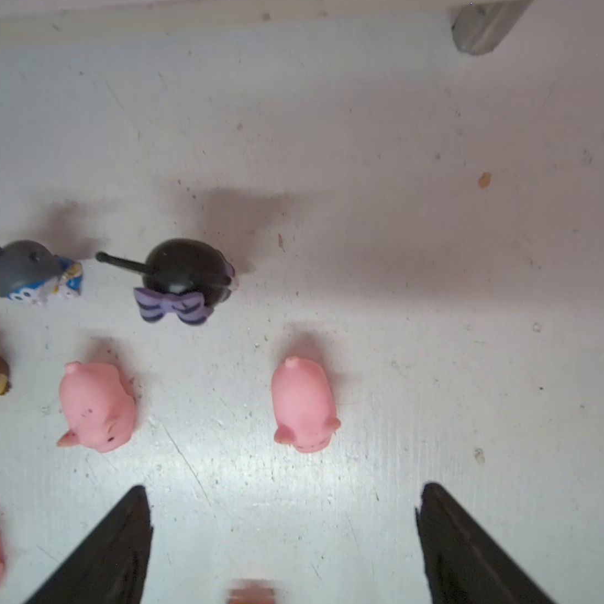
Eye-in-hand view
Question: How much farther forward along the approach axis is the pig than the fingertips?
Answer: 78 mm

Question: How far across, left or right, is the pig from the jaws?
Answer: Right: 9 mm

